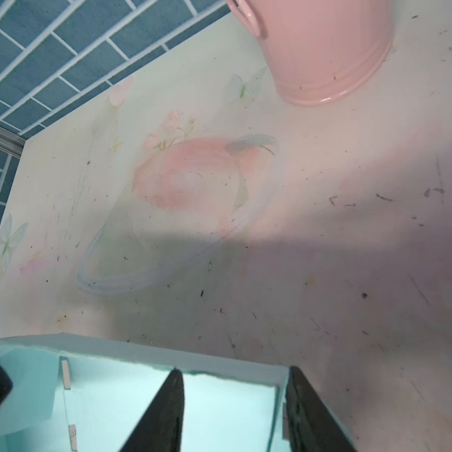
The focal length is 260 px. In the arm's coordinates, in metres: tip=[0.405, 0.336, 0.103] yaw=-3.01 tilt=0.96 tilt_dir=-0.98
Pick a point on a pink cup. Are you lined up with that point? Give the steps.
Pink cup: at (326, 41)
Going straight down, the gripper lands at: (301, 364)
Error right in the picture ≈ 0.051 m
Error up in the picture ≈ 0.180 m
Picture right, in the arm's axes = (cos(yaw), sin(yaw)) = (cos(-3.01), sin(-3.01)) = (-0.991, -0.131)
Picture up, in the arm's axes = (-sin(yaw), cos(yaw)) = (0.131, -0.991)
Move = error right × picture right + error up × picture up = 0.051 × (-0.991, -0.131) + 0.180 × (0.131, -0.991) = (-0.027, -0.185) m
Target = tip + move = (0.405, 0.336) + (-0.027, -0.185) = (0.378, 0.151) m
Distance to move = √((-0.027)² + (-0.185)²) = 0.187 m
Lined up (within 0.02 m)? 0.187 ≥ 0.02, so no
